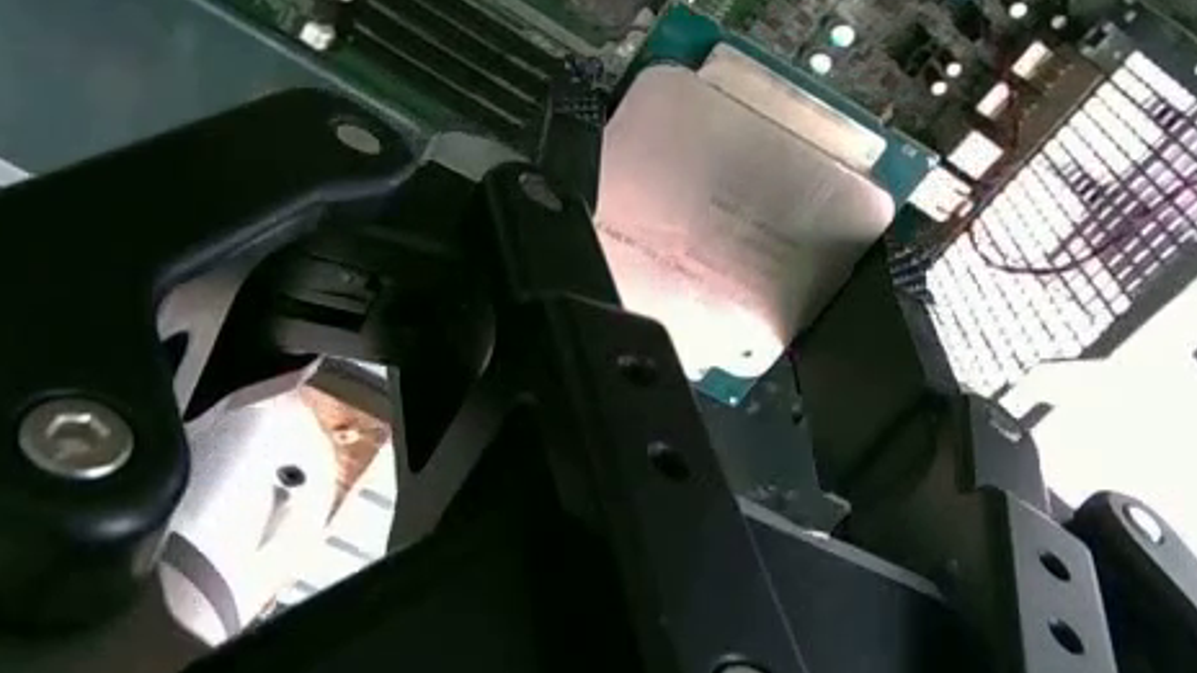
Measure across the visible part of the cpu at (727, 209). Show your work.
True size ≈ 4.2 cm
Opposite edges: (611, 116), (832, 294)
Size in pixels = √((832 − 611)² + (294 − 116)²) = 284 px
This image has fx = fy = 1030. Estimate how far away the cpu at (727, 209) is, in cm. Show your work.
Depth = focal length × true size / size in pixels = 1030 × 4.2 / 284 = 15.2 cm
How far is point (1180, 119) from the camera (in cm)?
29.3
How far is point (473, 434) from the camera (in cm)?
9.4
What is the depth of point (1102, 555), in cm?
10.7
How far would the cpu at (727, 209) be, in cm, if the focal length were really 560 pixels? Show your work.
Depth = focal length × true size / size in pixels = 560 × 4.2 / 284 = 8.3 cm
